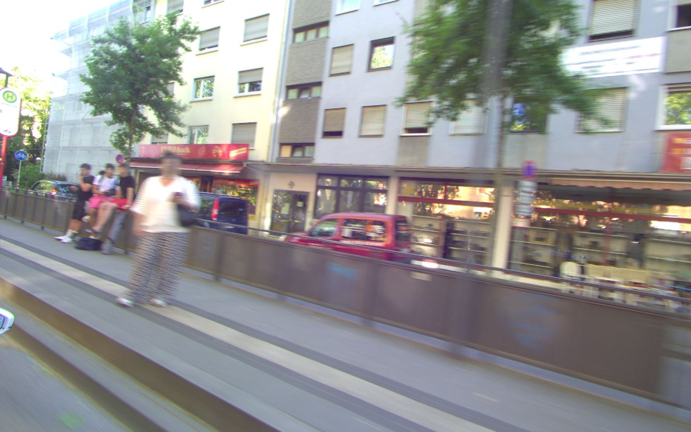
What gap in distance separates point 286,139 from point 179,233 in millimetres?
14082

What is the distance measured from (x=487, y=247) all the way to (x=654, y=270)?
6.21 m

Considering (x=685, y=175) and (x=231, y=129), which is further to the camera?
(x=231, y=129)

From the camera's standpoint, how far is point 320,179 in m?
16.5

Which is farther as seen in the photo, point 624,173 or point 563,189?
point 563,189

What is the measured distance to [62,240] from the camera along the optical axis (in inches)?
314

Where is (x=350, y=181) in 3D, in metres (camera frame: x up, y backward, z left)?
(2.13, -17.81, -0.18)

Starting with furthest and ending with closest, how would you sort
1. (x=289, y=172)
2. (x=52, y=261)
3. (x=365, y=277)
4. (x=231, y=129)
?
(x=231, y=129)
(x=289, y=172)
(x=52, y=261)
(x=365, y=277)

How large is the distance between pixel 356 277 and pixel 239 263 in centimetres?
212

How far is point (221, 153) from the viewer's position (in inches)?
739

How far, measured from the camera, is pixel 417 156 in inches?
545

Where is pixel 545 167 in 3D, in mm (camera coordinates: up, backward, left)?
(1836, -11597, -6468)

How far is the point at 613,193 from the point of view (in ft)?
35.0

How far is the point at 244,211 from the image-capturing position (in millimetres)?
13366

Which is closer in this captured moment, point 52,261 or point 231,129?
point 52,261

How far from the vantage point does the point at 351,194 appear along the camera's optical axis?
19144 millimetres

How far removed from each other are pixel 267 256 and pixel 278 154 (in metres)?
13.2

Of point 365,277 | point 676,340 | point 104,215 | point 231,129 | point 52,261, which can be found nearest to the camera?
point 676,340

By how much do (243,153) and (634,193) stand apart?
16.0 metres

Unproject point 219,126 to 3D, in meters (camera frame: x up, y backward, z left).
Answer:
(5.42, -20.17, 7.25)

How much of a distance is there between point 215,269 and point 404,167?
322 inches

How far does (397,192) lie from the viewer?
14.4 m

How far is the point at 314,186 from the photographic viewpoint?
16.5 meters
